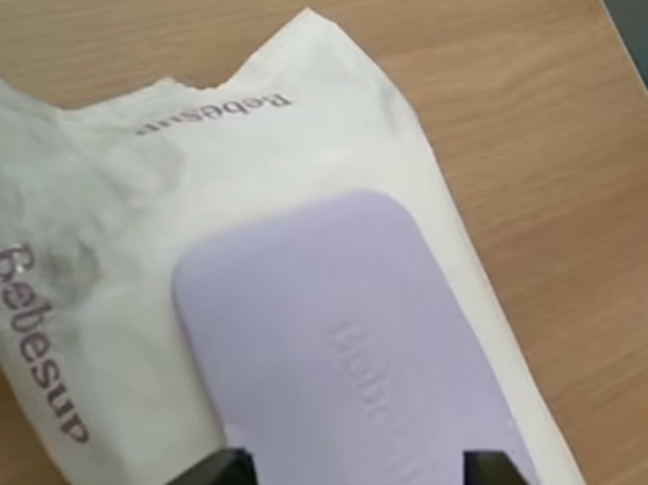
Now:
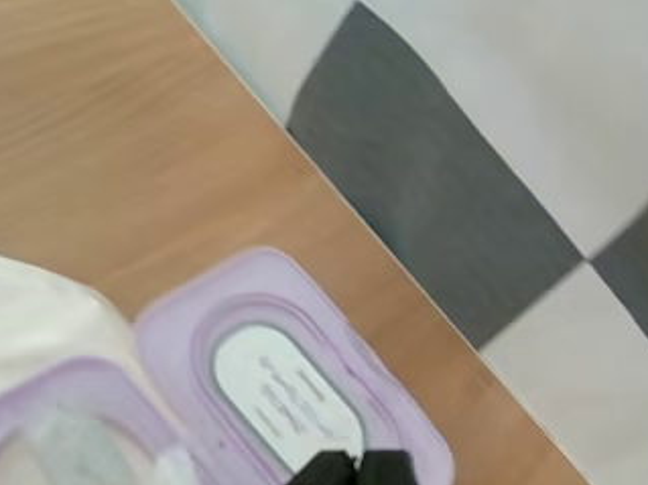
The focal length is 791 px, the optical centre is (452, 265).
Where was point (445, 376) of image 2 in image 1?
out of view
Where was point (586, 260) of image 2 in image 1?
out of view
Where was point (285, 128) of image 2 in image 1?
out of view
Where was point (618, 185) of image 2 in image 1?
out of view
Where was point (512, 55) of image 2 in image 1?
out of view
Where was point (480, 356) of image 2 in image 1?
out of view
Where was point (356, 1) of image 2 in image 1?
out of view
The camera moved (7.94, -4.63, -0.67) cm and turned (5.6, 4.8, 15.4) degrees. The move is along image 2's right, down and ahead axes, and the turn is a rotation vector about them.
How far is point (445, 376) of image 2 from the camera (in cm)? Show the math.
Same point in image 1: out of view, so can't triangulate
Estimated depth ≈ 37.0 cm
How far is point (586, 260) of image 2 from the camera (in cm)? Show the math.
Same point in image 1: out of view, so can't triangulate
Estimated depth ≈ 33.0 cm
